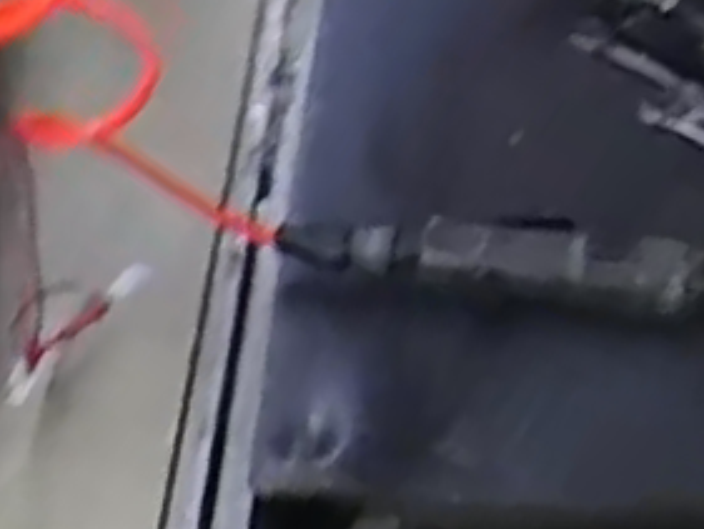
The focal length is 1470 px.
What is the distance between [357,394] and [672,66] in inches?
11.87

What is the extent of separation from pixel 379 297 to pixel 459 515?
0.419ft

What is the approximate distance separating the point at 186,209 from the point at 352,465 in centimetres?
17.1

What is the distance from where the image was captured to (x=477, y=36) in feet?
2.931

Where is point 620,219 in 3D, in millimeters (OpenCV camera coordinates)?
(156, -26, 859)

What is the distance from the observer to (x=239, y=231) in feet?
2.561

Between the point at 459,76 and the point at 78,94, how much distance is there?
0.234 m

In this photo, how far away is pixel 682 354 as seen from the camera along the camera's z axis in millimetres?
709

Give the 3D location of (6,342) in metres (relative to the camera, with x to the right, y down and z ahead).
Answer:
(-0.179, 0.040, 0.764)

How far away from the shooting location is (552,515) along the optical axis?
70.0 cm

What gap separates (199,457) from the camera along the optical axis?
2.346 feet

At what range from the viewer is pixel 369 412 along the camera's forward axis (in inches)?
28.28

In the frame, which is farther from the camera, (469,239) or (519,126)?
(519,126)

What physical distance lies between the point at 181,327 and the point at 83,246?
6.8 centimetres

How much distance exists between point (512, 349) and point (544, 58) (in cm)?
23.7

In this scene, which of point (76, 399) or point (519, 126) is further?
point (519, 126)

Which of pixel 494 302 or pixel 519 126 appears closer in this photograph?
pixel 494 302

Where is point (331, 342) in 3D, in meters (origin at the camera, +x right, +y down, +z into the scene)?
(-0.010, 0.040, 0.761)

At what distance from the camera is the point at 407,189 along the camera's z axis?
882mm

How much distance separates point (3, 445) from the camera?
748mm

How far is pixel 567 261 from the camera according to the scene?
0.739 meters
